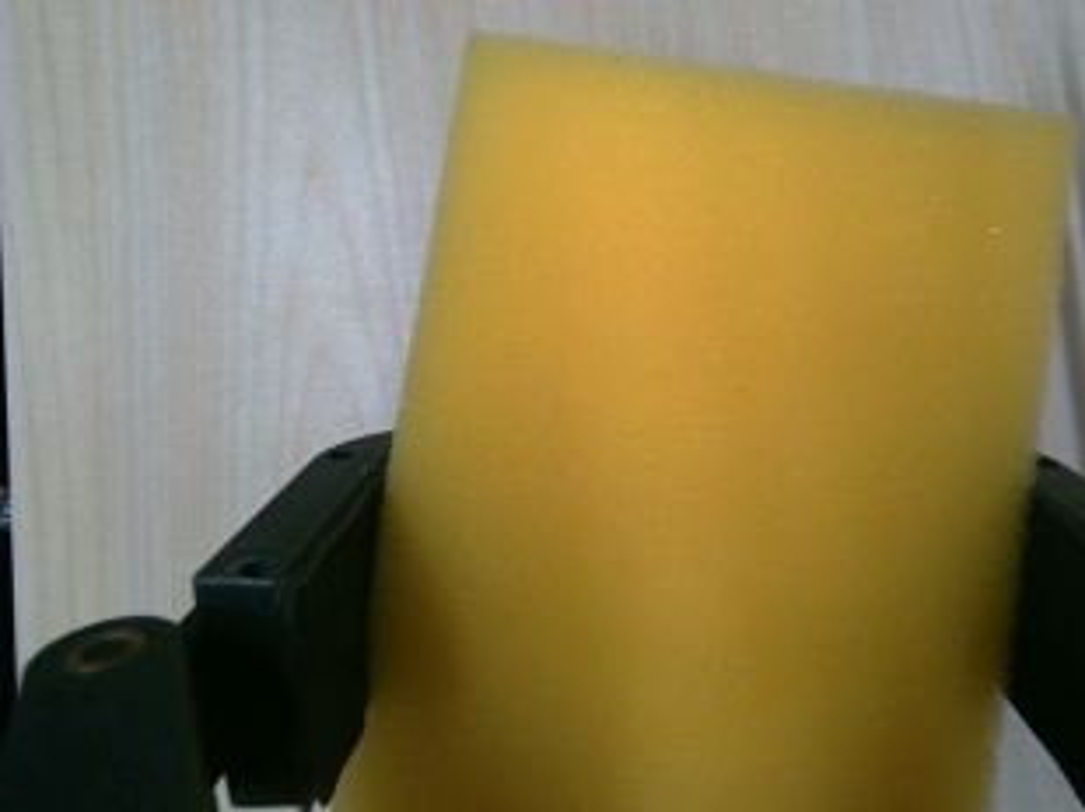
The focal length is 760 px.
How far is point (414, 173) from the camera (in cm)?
16.0
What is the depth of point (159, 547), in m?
0.156
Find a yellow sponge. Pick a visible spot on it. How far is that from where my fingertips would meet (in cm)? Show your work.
Where the fingertips would meet: pixel (660, 463), depth ~ 11.2 cm
Yellow sponge: pixel (726, 435), depth ~ 7.5 cm
Ahead = object depth - fingertip depth = 7.5 - 11.2 = -3.7 cm
Right of the fingertips ~ 0.3 cm
Down from the fingertips ~ -0.5 cm
Straight-line distance = sqrt(ahead**2 + right**2 + down**2) = sqrt((-3.7)**2 + 0.3**2 + (-0.5)**2) = 3.7 cm
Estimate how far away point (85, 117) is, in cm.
16.3
